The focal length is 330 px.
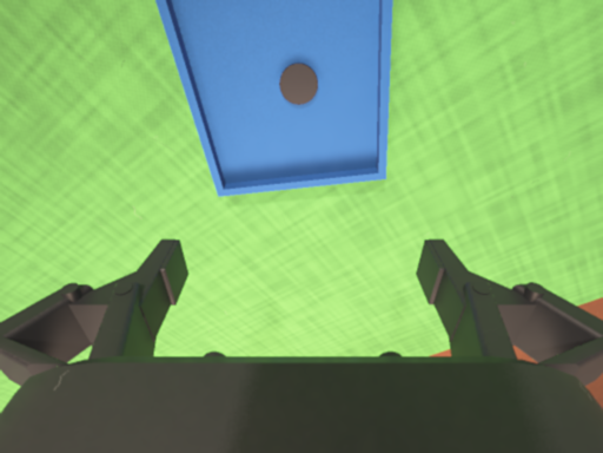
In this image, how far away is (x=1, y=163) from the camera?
195 mm

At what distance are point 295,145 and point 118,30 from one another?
10.0cm

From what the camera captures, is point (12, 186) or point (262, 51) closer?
point (262, 51)

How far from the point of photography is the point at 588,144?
0.186 meters

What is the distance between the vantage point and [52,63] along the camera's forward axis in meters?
0.162

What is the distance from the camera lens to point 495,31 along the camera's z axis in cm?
15.3

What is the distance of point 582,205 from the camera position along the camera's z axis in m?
0.211

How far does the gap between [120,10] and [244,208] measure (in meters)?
0.117

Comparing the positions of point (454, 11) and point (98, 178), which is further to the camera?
point (98, 178)

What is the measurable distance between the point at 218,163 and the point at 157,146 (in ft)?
0.120

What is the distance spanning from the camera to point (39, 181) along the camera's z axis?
202 millimetres

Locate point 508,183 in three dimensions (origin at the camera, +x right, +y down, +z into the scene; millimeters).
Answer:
(128, -27, 201)

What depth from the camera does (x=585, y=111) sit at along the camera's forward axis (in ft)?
0.574

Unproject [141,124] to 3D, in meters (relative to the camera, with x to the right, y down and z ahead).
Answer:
(-0.088, -0.056, 0.180)

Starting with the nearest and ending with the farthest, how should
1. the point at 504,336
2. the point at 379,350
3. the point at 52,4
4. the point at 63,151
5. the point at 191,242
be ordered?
the point at 504,336
the point at 52,4
the point at 63,151
the point at 191,242
the point at 379,350

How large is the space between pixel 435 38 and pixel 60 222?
0.825 feet

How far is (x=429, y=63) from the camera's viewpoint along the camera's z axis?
161mm
